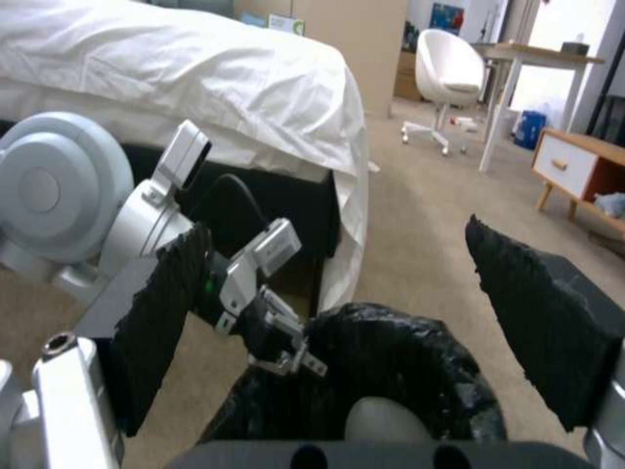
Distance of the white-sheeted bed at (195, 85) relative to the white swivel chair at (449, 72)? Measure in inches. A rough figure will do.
106

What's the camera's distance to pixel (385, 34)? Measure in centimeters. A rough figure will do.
357

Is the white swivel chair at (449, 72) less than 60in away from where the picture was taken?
No

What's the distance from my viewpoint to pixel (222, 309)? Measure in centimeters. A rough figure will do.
29

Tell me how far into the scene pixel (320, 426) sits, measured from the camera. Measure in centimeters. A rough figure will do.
34

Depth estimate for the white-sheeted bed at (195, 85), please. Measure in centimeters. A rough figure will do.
69

